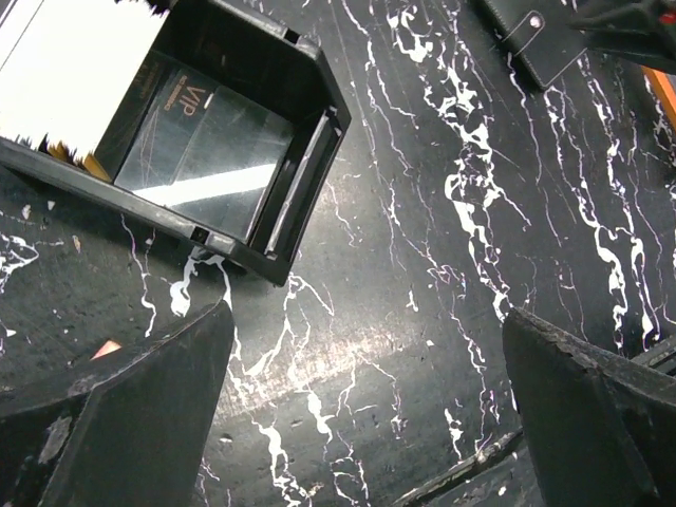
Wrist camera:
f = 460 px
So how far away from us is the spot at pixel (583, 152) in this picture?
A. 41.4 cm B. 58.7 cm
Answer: A. 41.4 cm
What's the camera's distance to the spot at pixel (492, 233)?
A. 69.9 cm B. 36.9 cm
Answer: B. 36.9 cm
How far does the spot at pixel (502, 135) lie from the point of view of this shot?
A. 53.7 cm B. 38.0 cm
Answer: B. 38.0 cm
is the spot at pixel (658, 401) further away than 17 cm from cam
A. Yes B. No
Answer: B. No
